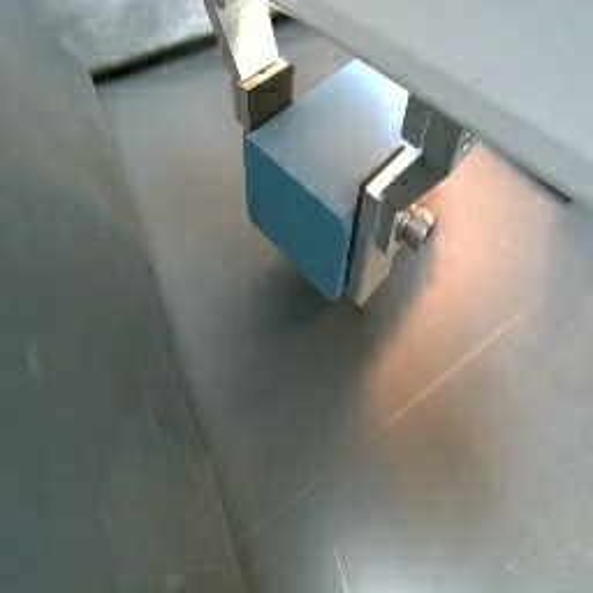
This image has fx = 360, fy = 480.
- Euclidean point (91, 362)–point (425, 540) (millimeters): 113
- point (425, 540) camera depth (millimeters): 116
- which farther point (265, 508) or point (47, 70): point (47, 70)
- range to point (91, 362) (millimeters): 108
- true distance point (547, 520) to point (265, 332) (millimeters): 112
